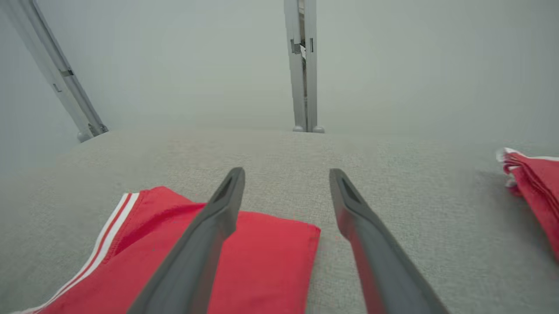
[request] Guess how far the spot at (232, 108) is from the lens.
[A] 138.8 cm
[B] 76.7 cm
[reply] B
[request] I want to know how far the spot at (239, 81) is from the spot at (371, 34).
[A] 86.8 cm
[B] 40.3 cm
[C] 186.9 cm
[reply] B
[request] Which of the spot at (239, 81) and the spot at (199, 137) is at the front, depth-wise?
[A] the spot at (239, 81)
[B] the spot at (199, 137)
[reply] B
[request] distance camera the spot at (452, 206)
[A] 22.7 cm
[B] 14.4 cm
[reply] A
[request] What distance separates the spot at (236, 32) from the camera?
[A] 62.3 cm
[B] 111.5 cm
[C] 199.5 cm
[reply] A
